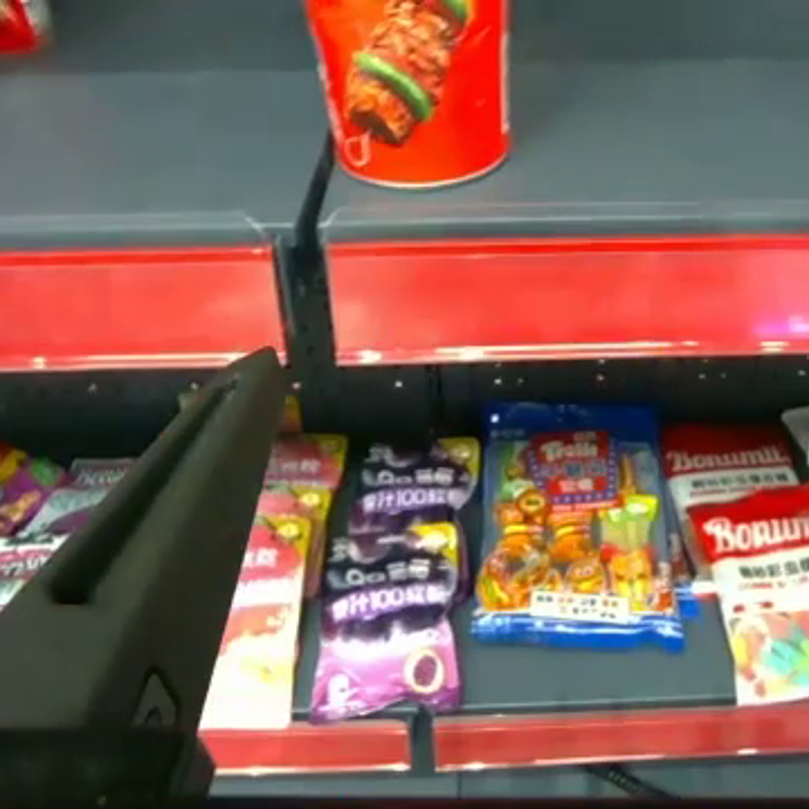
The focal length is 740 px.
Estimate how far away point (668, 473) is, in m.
0.676
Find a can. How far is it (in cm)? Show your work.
Location: (412, 52)
Edge pixels: (324, 95), (506, 92)
Size in the image = √((506 - 324)² + (95 - 92)²) = 182 px
Real size ≈ 6.2 cm
Distance = focal length · real size / size in the image = 740 · 6.2 / 182 = 25.2 cm
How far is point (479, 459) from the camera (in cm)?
67.3
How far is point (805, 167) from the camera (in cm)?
27.0
